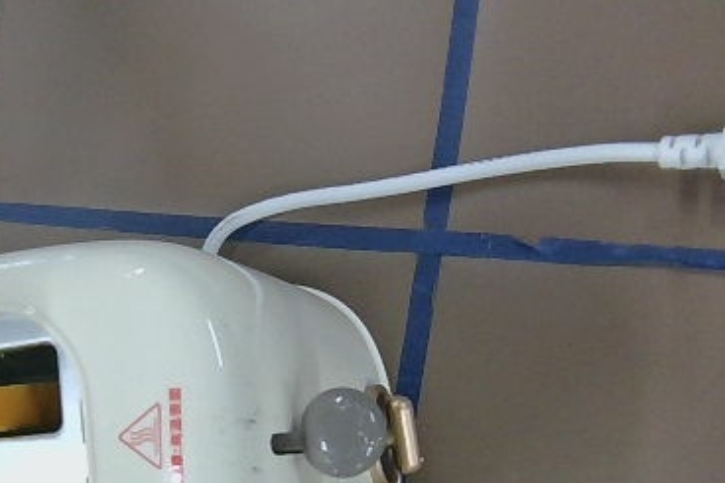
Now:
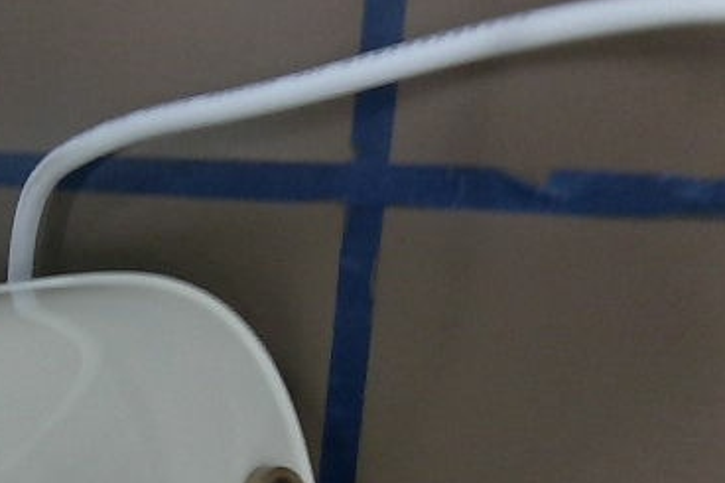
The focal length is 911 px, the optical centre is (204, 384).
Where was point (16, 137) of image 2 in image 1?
[198, 208]
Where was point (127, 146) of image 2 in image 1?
[277, 215]
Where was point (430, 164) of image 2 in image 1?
[470, 232]
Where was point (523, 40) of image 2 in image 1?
[527, 165]
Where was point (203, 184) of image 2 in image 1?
[327, 239]
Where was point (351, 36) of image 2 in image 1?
[426, 160]
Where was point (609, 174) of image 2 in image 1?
[573, 240]
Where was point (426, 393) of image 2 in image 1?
[462, 367]
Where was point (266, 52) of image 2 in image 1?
[374, 164]
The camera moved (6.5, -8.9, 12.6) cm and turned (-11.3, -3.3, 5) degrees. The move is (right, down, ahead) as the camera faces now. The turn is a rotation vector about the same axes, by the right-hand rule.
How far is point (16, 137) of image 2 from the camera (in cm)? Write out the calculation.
In image 1: (198, 208)
Lens distortion: small
Corrected for the turn = (198, 208) rotated by (11.3, 3.3, -5) degrees = (227, 10)
Parallax in x = 227 - 16 = 211 px
Pixels from centre = 227 - 204 = 23 px
Depth = (focal length * move right - pixels from centre * move ahead) / parallax = (911 * 6.5 - 23 * 12.6) / 211 = (5921.5 - 289.8) / 211 = 5631.7 / 211 = 26.7 cm
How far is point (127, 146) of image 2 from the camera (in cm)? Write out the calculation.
In image 1: (277, 215)
Lens distortion: small
Corrected for the turn = (277, 215) rotated by (11.3, 3.3, -5) degrees = (312, 9)
Parallax in x = 312 - 127 = 185 px
Pixels from centre = 312 - 204 = 108 px
Depth = (focal length * move right - pixels from centre * move ahead) / parallax = (911 * 6.5 - 108 * 12.6) / 185 = (5921.5 - 1360.8) / 185 = 4560.7 / 185 = 24.7 cm
